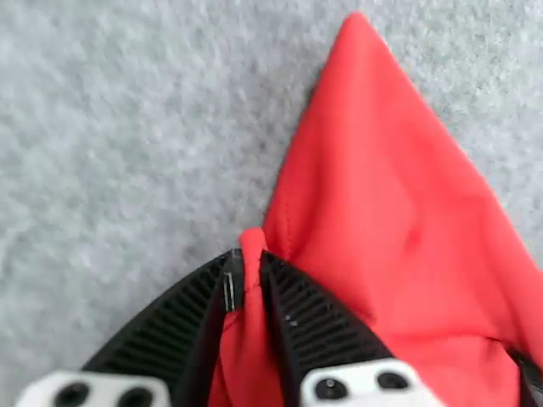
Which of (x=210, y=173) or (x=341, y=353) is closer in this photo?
(x=341, y=353)

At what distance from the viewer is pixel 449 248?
179mm

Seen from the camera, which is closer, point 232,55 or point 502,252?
point 232,55

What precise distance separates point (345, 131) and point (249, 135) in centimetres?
3.7

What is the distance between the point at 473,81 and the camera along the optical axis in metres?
0.20

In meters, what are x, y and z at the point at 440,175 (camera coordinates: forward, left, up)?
(0.173, -0.080, 0.011)

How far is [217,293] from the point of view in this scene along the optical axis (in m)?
0.11

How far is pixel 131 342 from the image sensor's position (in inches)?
3.43

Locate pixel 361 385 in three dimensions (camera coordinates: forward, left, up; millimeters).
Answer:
(73, -19, -35)

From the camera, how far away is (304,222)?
15.1cm

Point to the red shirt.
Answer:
[382, 220]

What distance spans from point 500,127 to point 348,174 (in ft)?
0.42

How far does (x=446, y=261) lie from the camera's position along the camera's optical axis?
0.587 ft

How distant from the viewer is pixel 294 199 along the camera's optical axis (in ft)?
0.50

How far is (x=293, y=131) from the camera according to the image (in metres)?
0.16

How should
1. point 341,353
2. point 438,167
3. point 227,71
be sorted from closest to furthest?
1. point 341,353
2. point 227,71
3. point 438,167

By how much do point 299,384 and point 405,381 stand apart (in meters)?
0.02

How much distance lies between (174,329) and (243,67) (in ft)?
0.32
